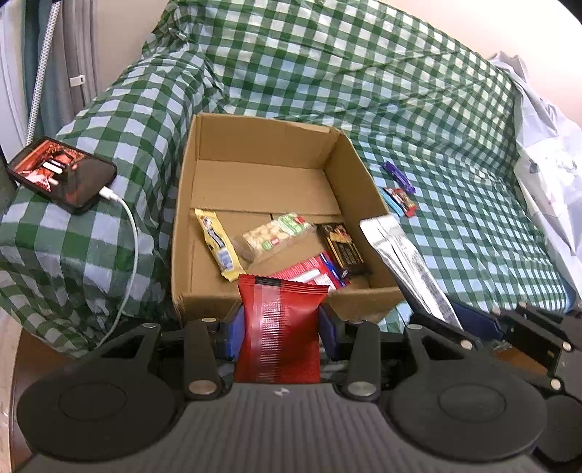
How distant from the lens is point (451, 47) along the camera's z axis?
0.580 m

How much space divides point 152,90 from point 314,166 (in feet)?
1.168

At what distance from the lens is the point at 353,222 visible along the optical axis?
1.473 ft

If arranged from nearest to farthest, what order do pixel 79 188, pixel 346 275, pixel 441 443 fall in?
pixel 441 443, pixel 79 188, pixel 346 275

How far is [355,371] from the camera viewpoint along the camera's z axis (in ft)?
0.217

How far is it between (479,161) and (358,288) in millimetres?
904

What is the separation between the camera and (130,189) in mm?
282

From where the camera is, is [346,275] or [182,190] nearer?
[182,190]

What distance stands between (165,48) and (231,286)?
2.233 feet

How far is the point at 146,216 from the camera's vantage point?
0.331 m

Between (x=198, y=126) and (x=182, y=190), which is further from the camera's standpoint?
(x=198, y=126)

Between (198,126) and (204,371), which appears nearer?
(204,371)

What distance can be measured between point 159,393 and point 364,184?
1.386 ft

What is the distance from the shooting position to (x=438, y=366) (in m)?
0.061

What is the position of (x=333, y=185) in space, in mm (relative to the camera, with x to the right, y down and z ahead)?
(99, -115, 519)

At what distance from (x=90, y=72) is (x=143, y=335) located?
1.070 metres

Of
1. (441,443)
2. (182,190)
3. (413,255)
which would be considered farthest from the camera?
(182,190)

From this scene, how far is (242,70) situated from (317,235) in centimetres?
51.3

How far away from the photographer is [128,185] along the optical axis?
0.920 ft

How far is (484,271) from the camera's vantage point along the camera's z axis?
0.520m

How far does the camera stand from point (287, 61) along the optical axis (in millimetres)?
615

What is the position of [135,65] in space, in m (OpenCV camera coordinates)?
(-0.338, -0.408, 0.453)

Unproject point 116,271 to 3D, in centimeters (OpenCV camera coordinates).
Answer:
(-17.1, 2.9, 23.9)
